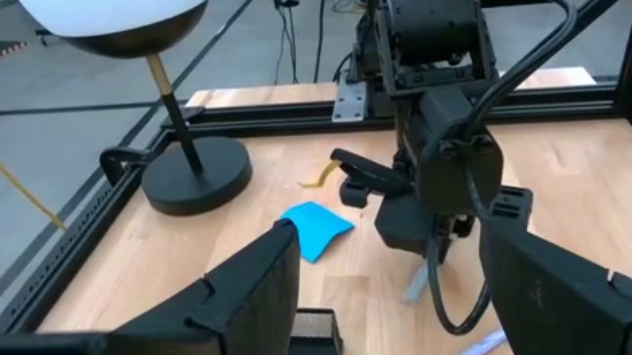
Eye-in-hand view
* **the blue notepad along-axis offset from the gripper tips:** 38.3 cm
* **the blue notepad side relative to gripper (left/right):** left
